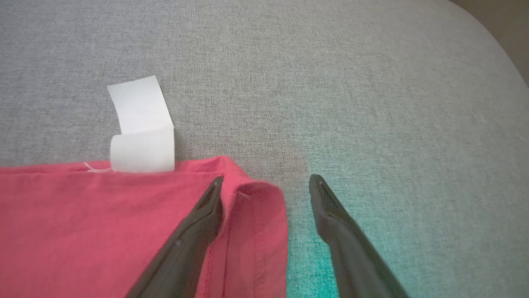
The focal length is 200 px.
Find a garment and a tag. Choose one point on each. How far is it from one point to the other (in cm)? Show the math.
Garment: at (83, 215), depth: about 8.7 cm
Tag: at (142, 136), depth: about 10.0 cm
Offset across the image: about 4.1 cm
Depth offset = 10.0 - 8.7 = 1.3 cm
Straight-line distance = sqrt(offset across the image^2 + depth offset^2) = sqrt(4.1^2 + 1.3^2) = 4.3 cm
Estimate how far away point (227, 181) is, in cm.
9.4
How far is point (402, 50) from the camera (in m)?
0.163
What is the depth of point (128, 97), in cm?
11.1
